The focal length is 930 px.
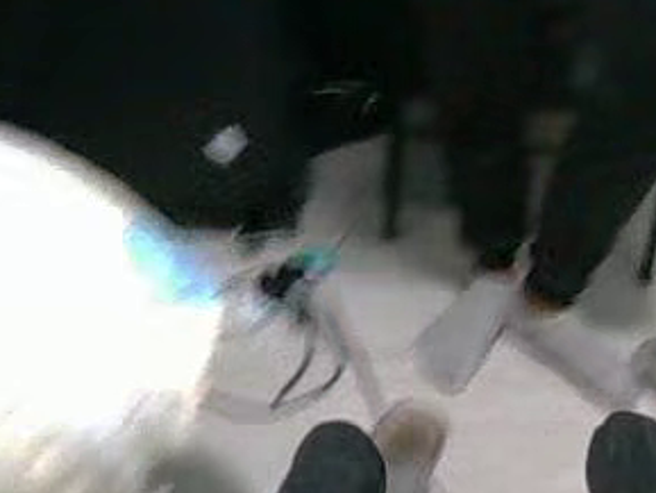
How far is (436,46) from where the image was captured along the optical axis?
41.95 inches

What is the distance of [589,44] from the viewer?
99.5cm

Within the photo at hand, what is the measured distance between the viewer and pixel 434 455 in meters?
1.137

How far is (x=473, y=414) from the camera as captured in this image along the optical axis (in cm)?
119.7

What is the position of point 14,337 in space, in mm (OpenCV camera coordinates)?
(-167, 50, 515)

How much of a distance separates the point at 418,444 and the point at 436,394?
0.109 m

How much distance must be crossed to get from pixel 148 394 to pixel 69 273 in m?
0.130

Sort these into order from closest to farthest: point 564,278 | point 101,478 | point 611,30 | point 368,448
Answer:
1. point 368,448
2. point 101,478
3. point 611,30
4. point 564,278

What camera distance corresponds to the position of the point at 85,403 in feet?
1.783

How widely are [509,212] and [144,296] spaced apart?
0.641 meters

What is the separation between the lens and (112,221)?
29.74 inches

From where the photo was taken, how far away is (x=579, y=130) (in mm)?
1063

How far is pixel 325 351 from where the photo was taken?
4.260ft

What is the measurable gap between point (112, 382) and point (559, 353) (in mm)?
805

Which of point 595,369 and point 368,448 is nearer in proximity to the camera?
point 368,448

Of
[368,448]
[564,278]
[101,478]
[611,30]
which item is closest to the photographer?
[368,448]

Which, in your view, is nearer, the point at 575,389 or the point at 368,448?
the point at 368,448

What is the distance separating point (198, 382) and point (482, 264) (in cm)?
68.4

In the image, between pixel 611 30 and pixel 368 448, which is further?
pixel 611 30

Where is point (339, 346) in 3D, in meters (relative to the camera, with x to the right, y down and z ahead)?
(0.017, 0.142, 1.307)

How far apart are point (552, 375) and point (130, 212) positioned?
2.292 feet

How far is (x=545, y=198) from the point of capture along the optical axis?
116.8 cm

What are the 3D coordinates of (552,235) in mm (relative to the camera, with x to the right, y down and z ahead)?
(289, -14, 1178)
